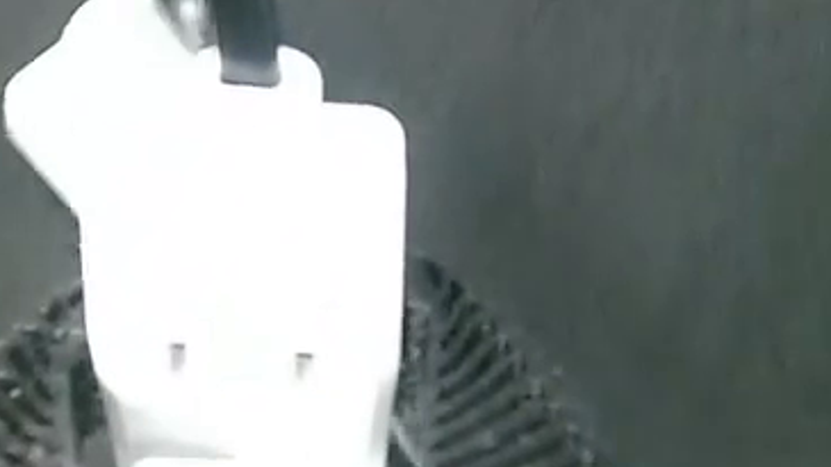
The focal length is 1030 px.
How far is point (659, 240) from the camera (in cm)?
17.9
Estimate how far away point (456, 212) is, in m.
0.175
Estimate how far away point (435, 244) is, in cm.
17.3
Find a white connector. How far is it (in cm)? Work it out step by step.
Location: (242, 210)
Edges: (93, 358), (402, 271)
Size in pixels = sqrt((402 - 93)^2 + (358 - 271)^2) = 321 px
True size ≈ 3.2 cm
Depth = focal length * true size / size in pixels = 1030 * 3.2 / 321 = 10.3 cm
